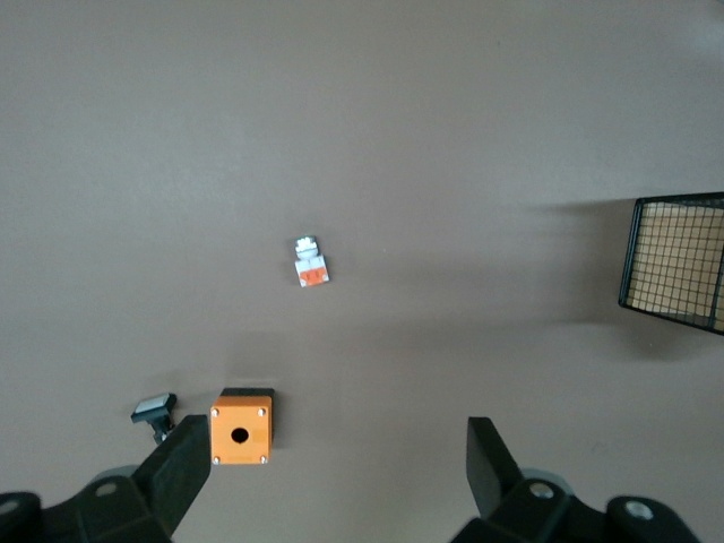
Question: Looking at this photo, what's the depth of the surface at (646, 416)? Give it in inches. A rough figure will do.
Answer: 26

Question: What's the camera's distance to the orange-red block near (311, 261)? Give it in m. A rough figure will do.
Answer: 0.57

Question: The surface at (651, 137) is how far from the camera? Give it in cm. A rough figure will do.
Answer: 61

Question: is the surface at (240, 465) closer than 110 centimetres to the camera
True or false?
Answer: True.

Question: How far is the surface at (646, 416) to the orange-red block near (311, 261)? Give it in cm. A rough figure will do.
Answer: 56

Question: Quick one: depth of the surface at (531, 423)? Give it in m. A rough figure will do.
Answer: 0.65

